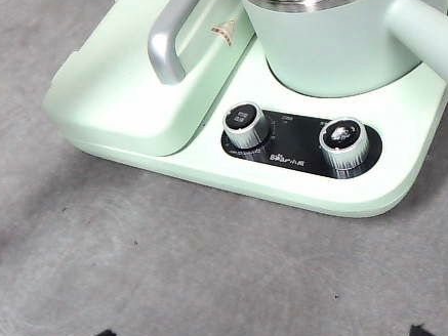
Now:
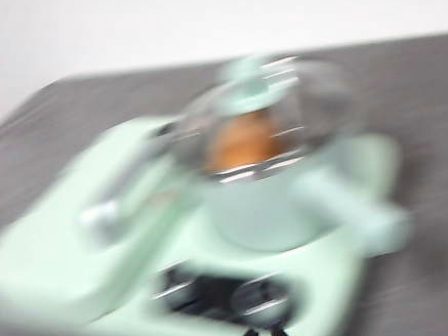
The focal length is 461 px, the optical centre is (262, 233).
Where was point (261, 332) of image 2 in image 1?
[335, 177]
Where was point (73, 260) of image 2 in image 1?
[139, 96]
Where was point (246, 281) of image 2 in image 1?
[318, 124]
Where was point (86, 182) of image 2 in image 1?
[144, 11]
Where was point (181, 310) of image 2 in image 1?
[251, 153]
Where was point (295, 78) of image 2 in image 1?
out of view
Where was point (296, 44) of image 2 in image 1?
out of view
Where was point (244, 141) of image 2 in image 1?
out of view
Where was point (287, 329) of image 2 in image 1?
[362, 175]
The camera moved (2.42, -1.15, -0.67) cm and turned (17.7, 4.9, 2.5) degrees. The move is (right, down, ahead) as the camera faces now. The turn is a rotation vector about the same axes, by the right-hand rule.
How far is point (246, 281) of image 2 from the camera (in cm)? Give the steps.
Match in image 1: (318, 124)
Lens distortion: small
With the camera's turn undone = (318, 124) rotated by (-17.7, -4.9, -2.5) degrees = (276, 267)
Parallax in x = 276 − 246 = 30 px
Pixels from centre = 276 − 262 = 14 px
Depth = (focal length × move right − pixels from centre × move ahead) ÷ parallax = (461 × 2.42 − 14 × (-0.67)) ÷ 30 = (1115.62 − (-9.38)) ÷ 30 = 1125 ÷ 30 = 37.5 cm
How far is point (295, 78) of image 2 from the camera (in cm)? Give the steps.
Match in image 1: out of view, so can't triangulate
Estimated depth ≈ 40.2 cm
